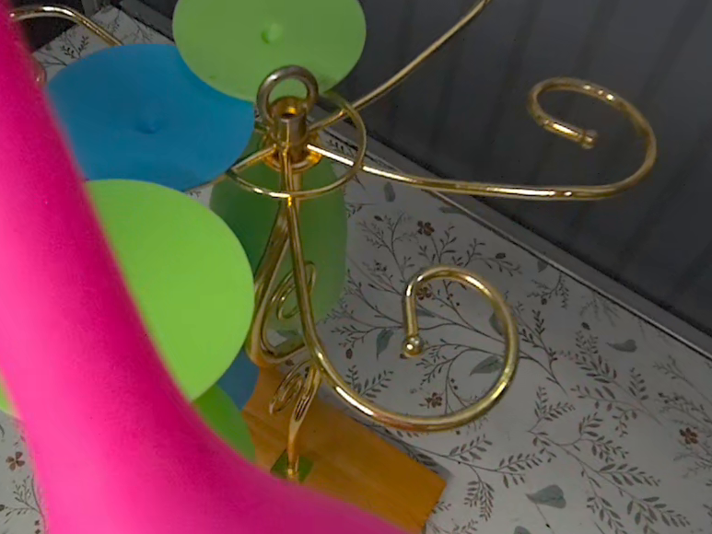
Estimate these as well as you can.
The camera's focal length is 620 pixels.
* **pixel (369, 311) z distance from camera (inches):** 23
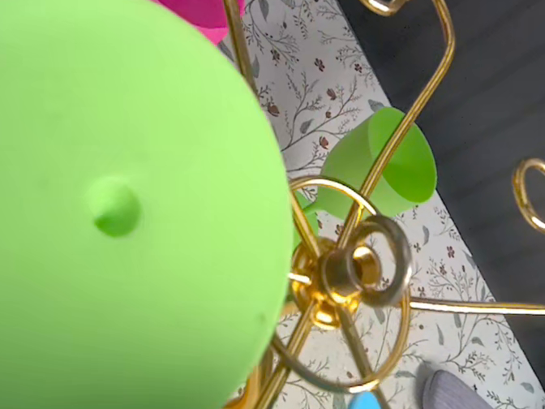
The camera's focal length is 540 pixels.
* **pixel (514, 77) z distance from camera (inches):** 27
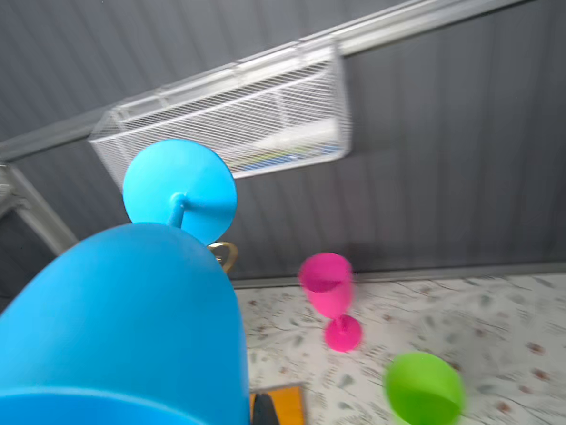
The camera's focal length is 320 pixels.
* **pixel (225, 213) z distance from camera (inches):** 8
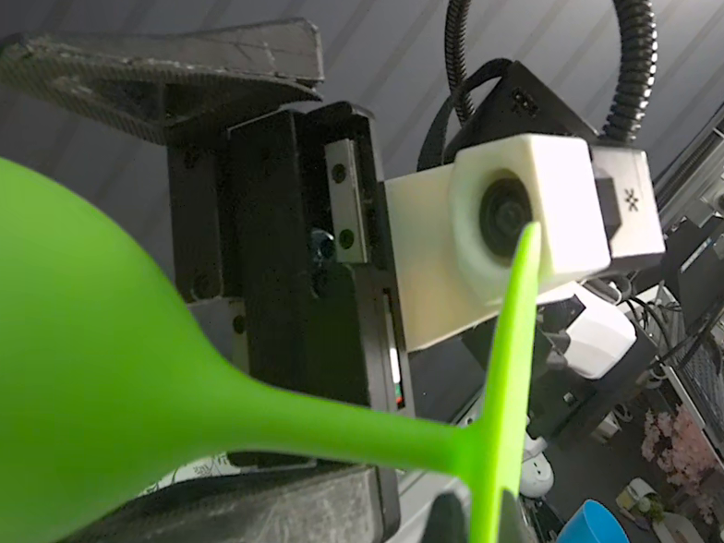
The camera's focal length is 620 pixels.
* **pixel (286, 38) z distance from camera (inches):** 7
